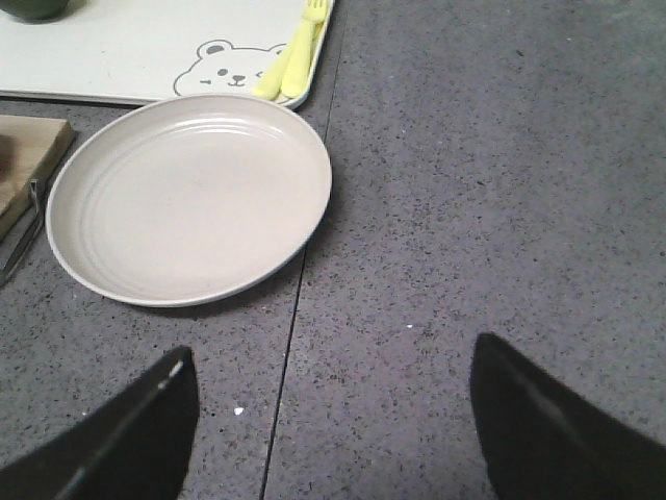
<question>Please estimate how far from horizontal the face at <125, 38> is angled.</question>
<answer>0°</answer>
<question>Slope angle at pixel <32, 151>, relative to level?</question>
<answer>2°</answer>
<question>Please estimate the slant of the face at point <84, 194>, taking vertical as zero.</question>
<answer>48°</answer>
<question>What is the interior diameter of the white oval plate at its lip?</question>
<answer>19cm</answer>
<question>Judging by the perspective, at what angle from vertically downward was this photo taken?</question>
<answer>36°</answer>
